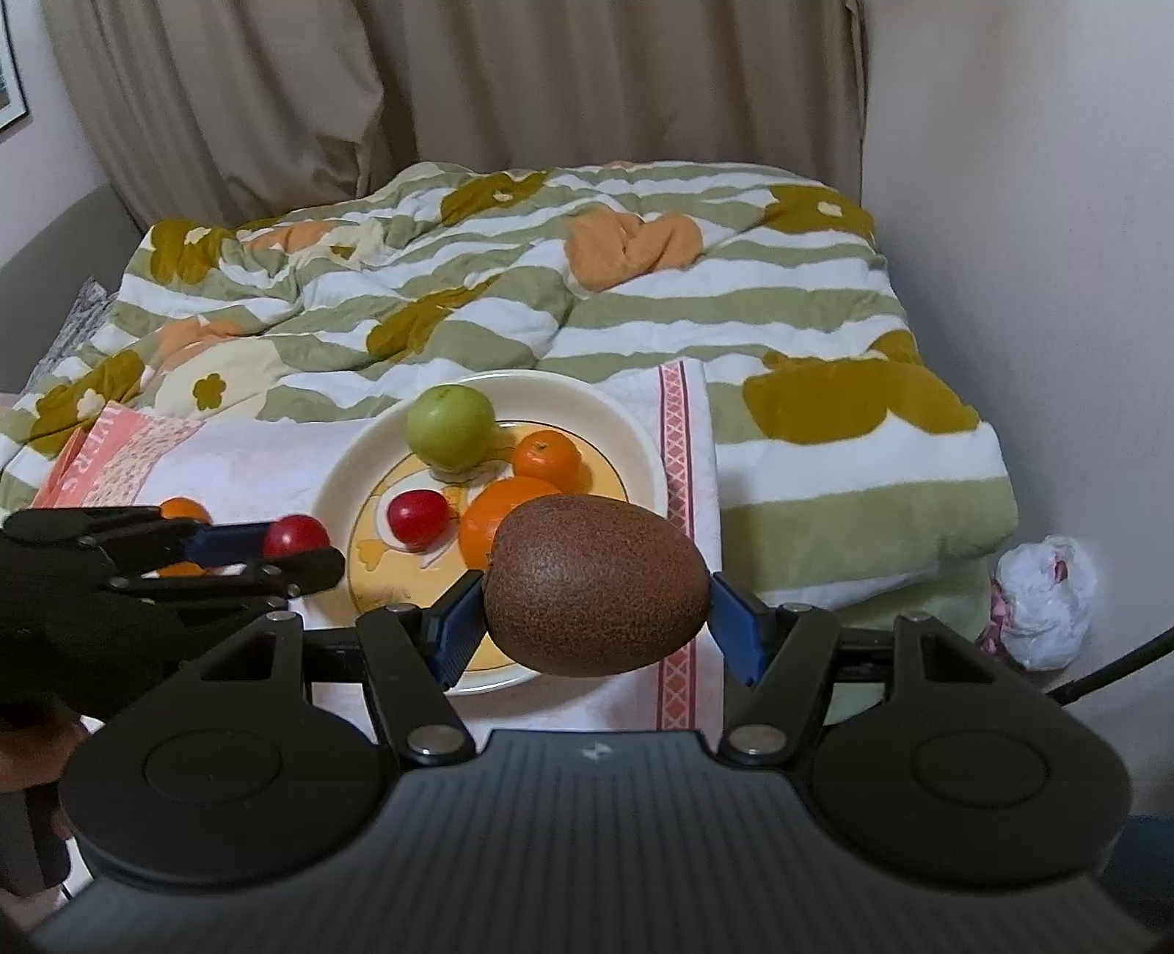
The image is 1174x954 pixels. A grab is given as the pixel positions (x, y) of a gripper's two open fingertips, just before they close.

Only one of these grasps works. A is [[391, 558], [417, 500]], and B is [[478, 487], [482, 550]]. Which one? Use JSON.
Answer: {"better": "A", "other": "misses"}

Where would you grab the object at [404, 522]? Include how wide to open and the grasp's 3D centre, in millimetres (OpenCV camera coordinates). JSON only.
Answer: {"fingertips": [[377, 521], [480, 516]], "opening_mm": 65, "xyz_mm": [-94, 38, 298]}

